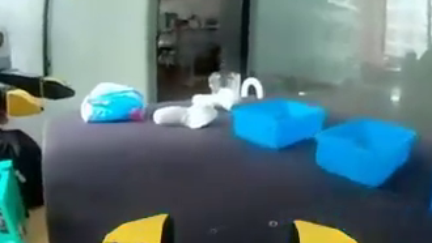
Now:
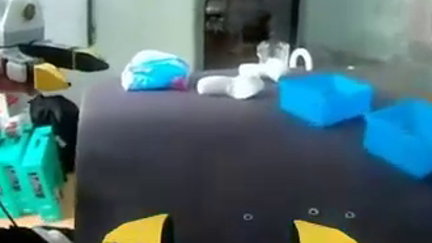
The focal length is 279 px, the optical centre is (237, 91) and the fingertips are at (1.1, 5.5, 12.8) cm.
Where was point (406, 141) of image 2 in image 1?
[359, 155]
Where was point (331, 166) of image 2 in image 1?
[287, 184]
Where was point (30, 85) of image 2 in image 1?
[2, 112]
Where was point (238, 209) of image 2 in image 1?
[204, 226]
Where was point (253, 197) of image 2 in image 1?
[216, 216]
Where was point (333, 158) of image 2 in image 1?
[287, 178]
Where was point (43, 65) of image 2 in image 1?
[16, 91]
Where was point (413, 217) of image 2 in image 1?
[371, 221]
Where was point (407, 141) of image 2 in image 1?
[360, 154]
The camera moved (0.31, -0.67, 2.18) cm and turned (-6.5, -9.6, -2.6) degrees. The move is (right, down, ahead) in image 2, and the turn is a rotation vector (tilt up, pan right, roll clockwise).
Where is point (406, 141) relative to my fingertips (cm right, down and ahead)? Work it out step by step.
Match in image 1: (359, 155)
Lens distortion: too large to triangulate
Depth by eye ≈ 30.2 cm
Right of the camera ≈ 21.4 cm
Down from the camera ≈ 6.4 cm
Offset = (right, down, depth) − fingertips = (21.4, 6.4, 30.2) − (1.1, 5.5, 12.8) = (20.3, 0.9, 17.4) cm
Between the fingers? no
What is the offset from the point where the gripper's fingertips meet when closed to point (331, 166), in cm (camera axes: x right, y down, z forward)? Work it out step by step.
Match in image 1: (287, 184)
Lens distortion: too large to triangulate
Depth by eye ≈ 32.7 cm
Right of the camera ≈ 11.9 cm
Down from the camera ≈ 9.5 cm
Offset = (right, down, depth) − fingertips = (11.9, 9.5, 32.7) − (1.1, 5.5, 12.8) = (10.8, 4.0, 19.9) cm
Between the fingers? no
